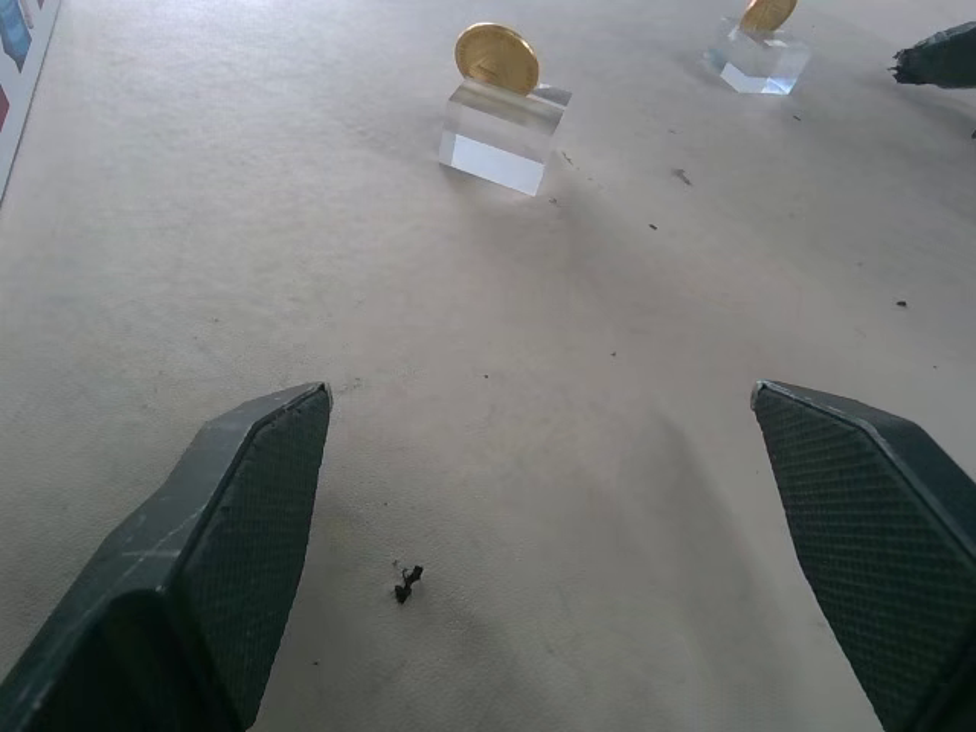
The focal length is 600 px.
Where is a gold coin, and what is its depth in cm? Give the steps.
Location: (493, 54)
Opposite edges: (456, 42), (539, 68)
Size in the image = sqrt((539 - 456)^2 + (68 - 42)^2) = 87 px
Real size ≈ 2.7 cm
Depth = focal length * real size / size in the image = 600 * 2.7 / 87 = 18.6 cm
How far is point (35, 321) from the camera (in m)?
0.12
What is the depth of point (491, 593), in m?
0.10
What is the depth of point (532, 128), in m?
0.17
